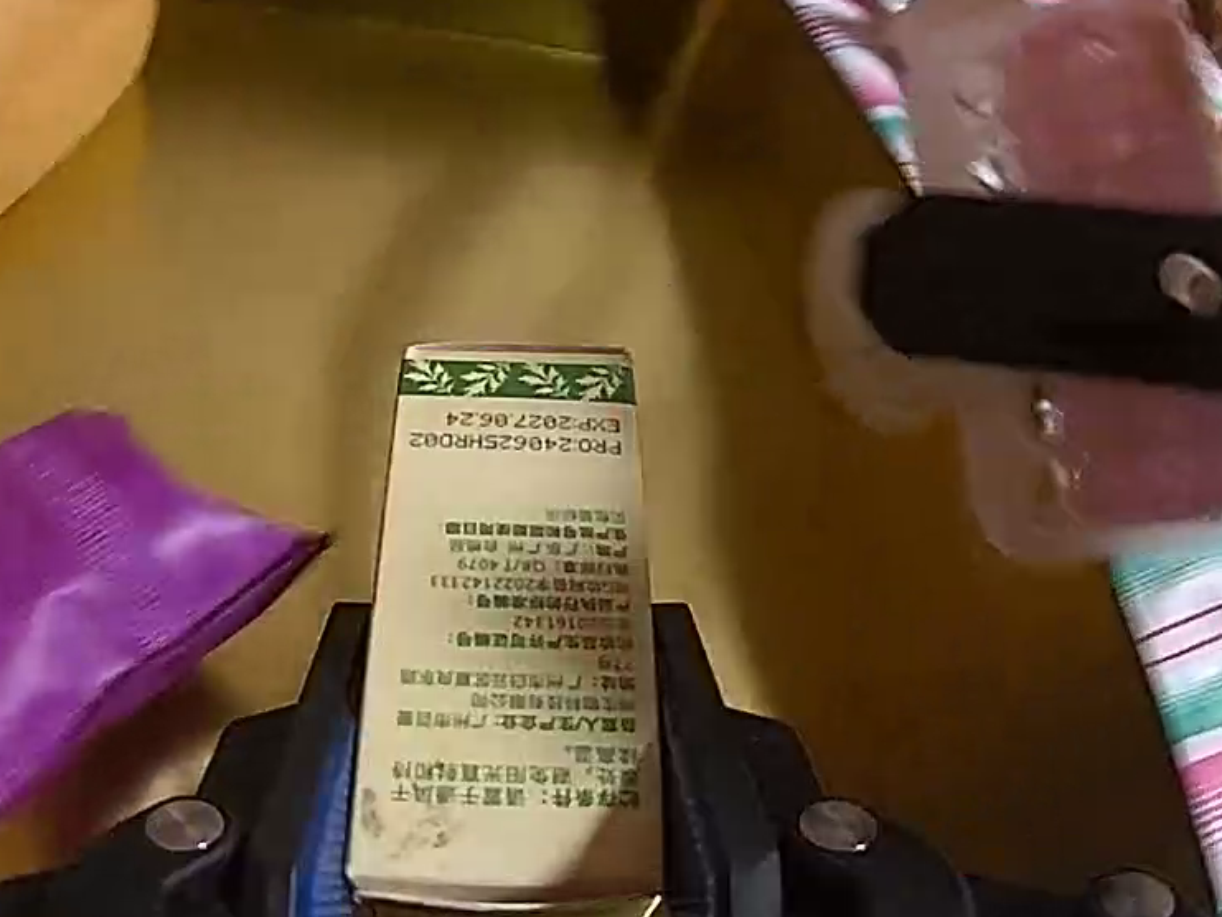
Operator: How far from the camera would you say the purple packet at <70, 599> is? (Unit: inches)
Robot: Roughly 4.2 inches
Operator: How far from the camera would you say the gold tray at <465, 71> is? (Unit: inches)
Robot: Roughly 10.9 inches
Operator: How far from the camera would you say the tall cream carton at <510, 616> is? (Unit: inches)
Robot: Roughly 4.2 inches
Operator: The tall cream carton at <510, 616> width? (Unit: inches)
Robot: Roughly 1.2 inches
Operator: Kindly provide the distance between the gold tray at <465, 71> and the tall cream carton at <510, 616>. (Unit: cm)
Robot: Roughly 20.3 centimeters
